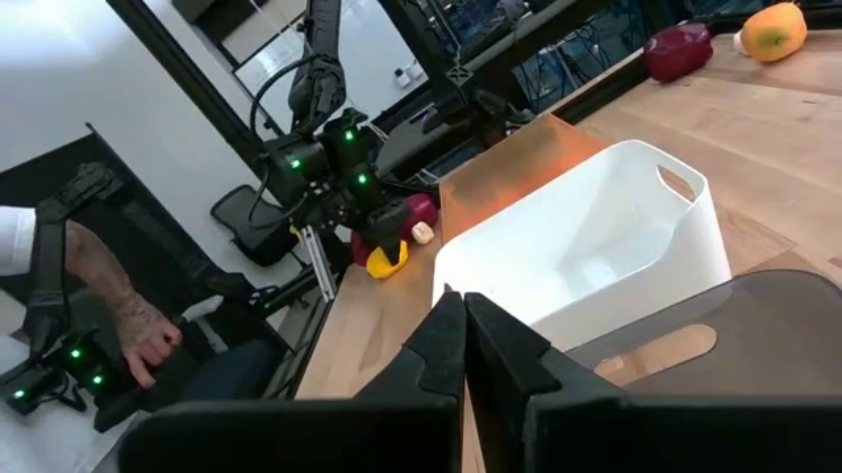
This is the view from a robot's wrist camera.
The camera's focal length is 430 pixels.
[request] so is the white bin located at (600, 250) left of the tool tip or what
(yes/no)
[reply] No
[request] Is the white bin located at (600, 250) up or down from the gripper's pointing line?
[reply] Down
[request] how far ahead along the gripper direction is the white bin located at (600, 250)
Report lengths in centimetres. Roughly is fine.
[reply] About 27 cm
